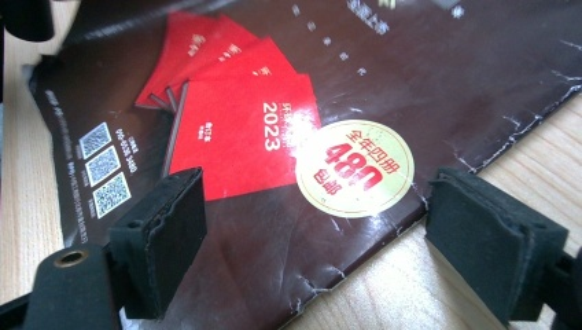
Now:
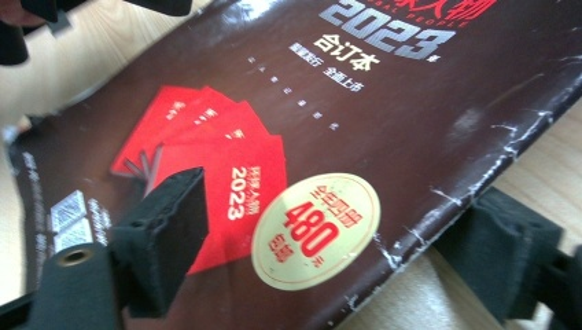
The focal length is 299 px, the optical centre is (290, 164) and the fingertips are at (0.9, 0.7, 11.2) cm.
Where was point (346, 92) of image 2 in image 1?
[372, 33]
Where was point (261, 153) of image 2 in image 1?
[290, 91]
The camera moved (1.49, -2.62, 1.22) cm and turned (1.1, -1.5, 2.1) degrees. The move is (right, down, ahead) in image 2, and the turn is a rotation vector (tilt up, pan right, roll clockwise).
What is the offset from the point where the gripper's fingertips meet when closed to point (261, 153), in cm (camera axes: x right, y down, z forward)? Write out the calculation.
Same point in image 1: (290, 91)
Lens distortion: small
Corrected for the turn = (290, 91) rotated by (-1.1, 1.5, -2.1) degrees = (295, 97)
Shift in y = 97 − 153 = -56 px
Pixels from centre = 97 − 164 = -67 px
Depth = (focal length × move down − pixels from centre × move ahead) / shift = (299 × (-2.62) − (-67) × 1.22) / (-56) = (-783.38 − (-81.74)) / (-56) = -701.64 / (-56) = 12.5 cm
Right of the camera = (x − centre x) × depth / focal length = (261 − 290) × 12.5 / 299 = -1.2 cm
Down from the camera = (y − centre y) × depth / focal length = (153 − 164) × 12.5 / 299 = -0.5 cm
Offset = (right, down, depth) − fingertips = (-1.2, -0.5, 12.5) − (0.9, 0.7, 11.2) = (-2.1, -1.2, 1.3) cm
Is that point where the fingertips would close? no
